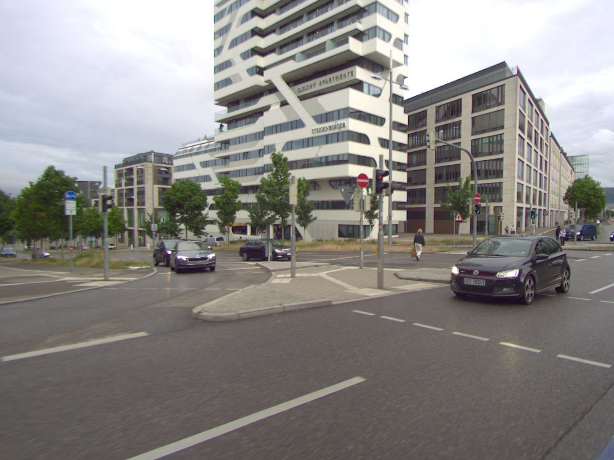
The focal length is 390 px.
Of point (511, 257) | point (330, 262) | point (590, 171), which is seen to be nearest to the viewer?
point (511, 257)

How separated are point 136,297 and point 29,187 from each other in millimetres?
42830

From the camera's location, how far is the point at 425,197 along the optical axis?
236ft

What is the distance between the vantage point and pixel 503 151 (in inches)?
2235

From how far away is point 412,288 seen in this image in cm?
986

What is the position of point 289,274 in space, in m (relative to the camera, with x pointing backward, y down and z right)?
(-13.49, 1.48, -0.60)

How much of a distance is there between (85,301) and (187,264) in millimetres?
9178

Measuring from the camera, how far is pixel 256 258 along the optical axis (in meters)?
25.8

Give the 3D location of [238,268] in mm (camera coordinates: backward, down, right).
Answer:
(-18539, 1726, -3220)

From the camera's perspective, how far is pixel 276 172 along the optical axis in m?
37.9

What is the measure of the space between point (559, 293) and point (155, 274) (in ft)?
48.6

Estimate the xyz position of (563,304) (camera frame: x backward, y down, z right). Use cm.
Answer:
(-782, 145, 521)

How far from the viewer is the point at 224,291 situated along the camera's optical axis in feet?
31.7

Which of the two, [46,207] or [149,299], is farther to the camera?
[46,207]

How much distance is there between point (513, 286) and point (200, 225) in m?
72.4

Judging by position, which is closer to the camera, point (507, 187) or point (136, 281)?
point (136, 281)

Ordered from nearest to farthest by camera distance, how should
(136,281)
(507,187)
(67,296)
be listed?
(67,296) → (136,281) → (507,187)

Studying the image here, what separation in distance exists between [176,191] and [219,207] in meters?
8.48

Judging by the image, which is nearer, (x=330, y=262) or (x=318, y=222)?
(x=330, y=262)

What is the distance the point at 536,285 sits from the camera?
833 centimetres

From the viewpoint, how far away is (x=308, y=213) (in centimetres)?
5450

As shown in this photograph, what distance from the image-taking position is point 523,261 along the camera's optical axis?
8.21 m

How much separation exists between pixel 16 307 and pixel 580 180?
208ft
